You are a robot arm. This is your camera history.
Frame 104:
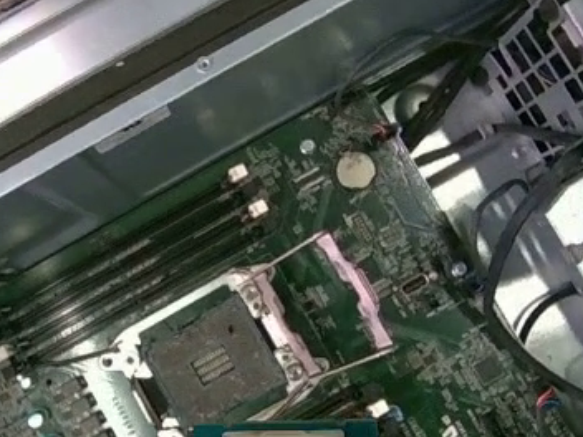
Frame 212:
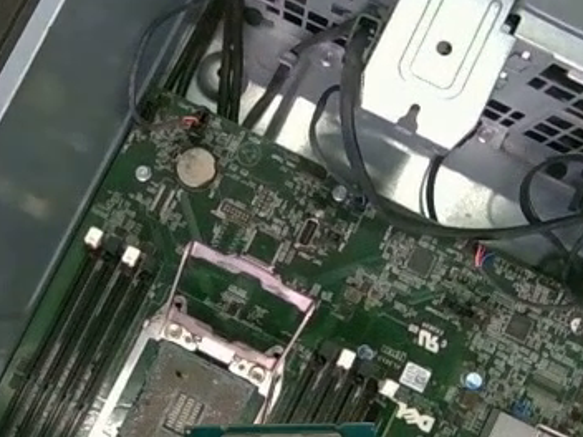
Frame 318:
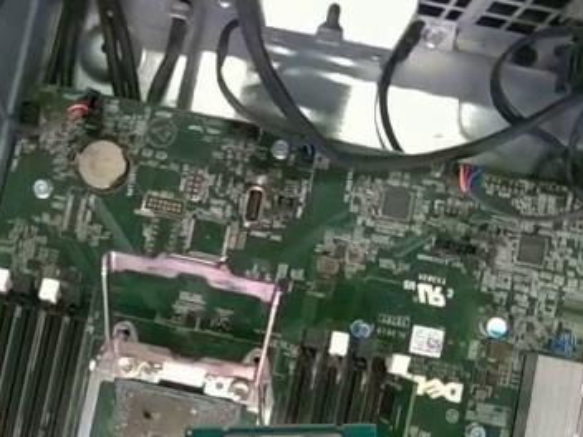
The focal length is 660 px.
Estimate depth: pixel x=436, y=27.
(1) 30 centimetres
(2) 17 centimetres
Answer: (1)
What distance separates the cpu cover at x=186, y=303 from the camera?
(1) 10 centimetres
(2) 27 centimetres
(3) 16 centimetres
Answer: (2)
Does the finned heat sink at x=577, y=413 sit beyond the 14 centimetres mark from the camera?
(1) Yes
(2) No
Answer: (1)
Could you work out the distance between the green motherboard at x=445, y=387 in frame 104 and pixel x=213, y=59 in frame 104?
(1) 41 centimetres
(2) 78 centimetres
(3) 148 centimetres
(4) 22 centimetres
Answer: (4)
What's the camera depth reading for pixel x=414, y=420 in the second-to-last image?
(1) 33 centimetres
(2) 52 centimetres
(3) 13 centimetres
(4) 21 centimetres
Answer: (1)
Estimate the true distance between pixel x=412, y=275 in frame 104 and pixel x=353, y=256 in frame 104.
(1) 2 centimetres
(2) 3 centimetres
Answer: (2)
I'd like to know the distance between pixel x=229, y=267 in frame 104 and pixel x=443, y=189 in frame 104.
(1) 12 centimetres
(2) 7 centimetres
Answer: (1)
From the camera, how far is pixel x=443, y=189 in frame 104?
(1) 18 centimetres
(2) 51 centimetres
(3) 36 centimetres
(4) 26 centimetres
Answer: (3)
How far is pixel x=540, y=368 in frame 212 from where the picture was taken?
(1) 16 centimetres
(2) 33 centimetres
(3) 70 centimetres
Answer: (2)
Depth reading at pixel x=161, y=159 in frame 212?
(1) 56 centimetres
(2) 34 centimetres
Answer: (2)
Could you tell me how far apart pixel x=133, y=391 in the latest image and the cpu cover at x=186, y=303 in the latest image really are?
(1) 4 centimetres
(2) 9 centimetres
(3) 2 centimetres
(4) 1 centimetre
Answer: (1)
